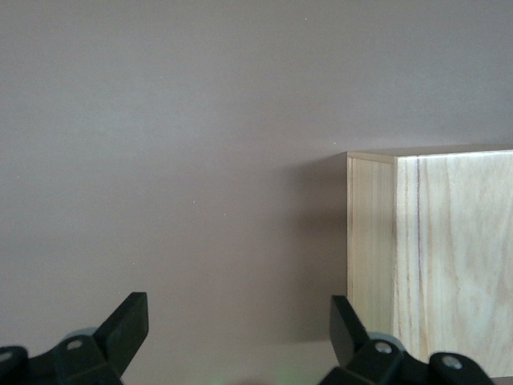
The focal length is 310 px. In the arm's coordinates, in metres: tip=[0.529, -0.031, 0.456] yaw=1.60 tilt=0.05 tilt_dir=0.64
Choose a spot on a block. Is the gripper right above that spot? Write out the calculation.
Block: at (430, 208)
Going straight down, the gripper lands at: (247, 197)
Error right in the image ≈ 0.250 m
Error up in the image ≈ 0.007 m (measured in the arm's xy plane; from this camera angle, the point appears below the landing spot)
Image right, in the arm's axes = (cos(yaw), sin(yaw)) = (cos(1.60), sin(1.60)) = (-0.029, 1.000)
Image up, in the arm's axes = (-sin(yaw), cos(yaw)) = (-1.000, -0.029)
Move = error right · image right + error up · image up = 0.250 · (-0.029, 1.000) + 0.007 · (-1.000, -0.029) = (-0.014, 0.250) m
Target = tip + move = (0.529, -0.031) + (-0.014, 0.250) = (0.515, 0.219) m
Length of the move = √((-0.014)² + 0.250²) = 0.250 m
Lined up (within 0.02 m)? 0.250 ≥ 0.02, so no
